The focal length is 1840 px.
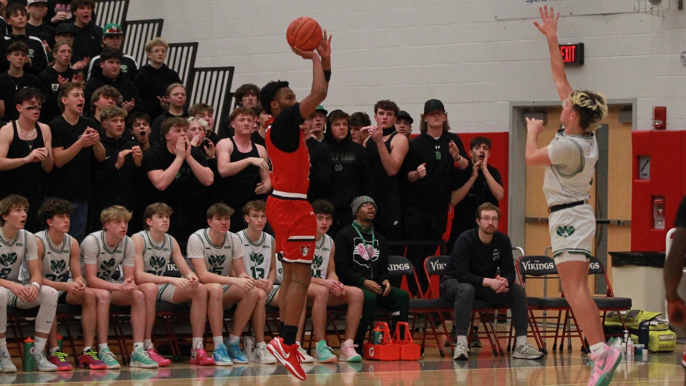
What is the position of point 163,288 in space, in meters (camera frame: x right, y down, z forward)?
(-1.65, 0.88, 16.83)

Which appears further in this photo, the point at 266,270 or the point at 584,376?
the point at 266,270

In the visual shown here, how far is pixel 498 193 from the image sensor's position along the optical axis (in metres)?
20.3

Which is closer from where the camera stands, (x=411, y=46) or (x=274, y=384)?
(x=274, y=384)

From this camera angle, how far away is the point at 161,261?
17.1 m

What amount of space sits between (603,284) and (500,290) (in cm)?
597

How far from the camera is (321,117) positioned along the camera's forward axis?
63.7ft

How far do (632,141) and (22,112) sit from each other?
8.33 meters

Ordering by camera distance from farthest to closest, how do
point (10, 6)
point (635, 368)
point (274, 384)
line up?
1. point (10, 6)
2. point (635, 368)
3. point (274, 384)

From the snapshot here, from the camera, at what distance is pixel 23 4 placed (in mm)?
25391

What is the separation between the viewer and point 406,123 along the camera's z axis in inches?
838

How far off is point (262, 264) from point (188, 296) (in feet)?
4.73

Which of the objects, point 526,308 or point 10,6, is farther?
point 10,6

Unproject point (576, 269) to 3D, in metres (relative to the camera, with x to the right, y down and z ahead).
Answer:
(1.48, 0.48, 11.68)

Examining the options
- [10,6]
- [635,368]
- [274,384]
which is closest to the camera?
[274,384]

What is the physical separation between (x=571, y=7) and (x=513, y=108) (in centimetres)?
163

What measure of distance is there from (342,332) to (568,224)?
8725 mm

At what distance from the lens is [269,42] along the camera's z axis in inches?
1086

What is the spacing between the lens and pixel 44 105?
20.2 m

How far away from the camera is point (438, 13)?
25.0m

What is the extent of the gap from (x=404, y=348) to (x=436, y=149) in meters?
3.39

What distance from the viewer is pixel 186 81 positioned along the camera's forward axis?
28109mm

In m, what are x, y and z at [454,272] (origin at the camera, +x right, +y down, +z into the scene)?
(1.12, 0.80, 18.45)
